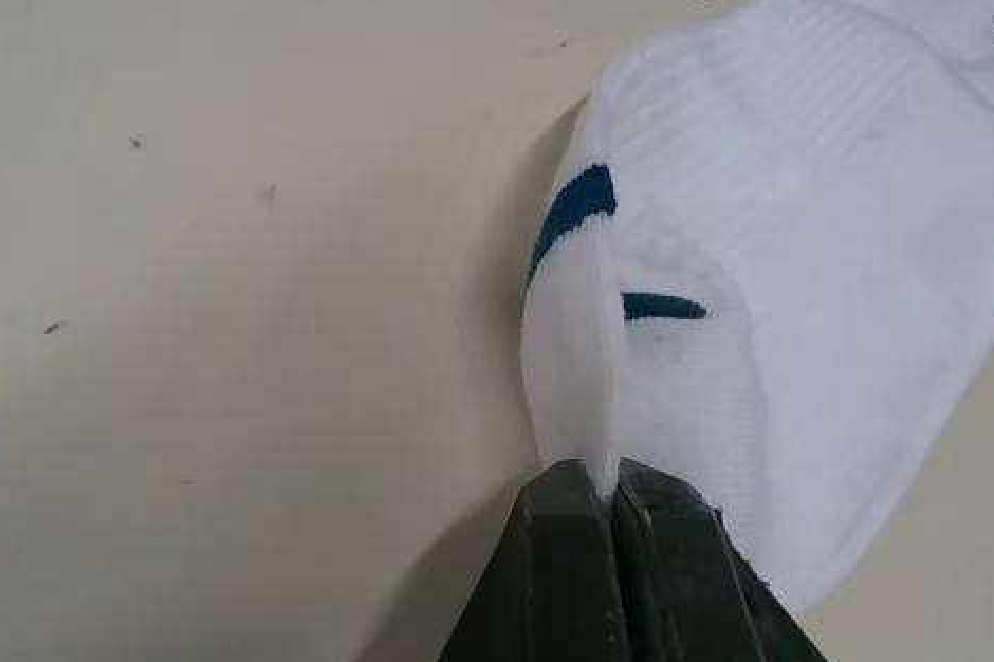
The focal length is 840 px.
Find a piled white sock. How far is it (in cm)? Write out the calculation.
Location: (821, 189)
Edges: (605, 74), (972, 378)
Apparent size = √((972 − 605)² + (378 − 74)²) = 477 px
Physical size ≈ 7.7 cm
Distance = focal length × physical size ÷ apparent size = 840 × 7.7 ÷ 477 = 13.6 cm
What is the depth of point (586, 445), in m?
0.096
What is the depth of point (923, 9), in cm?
18.8
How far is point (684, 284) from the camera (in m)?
0.120
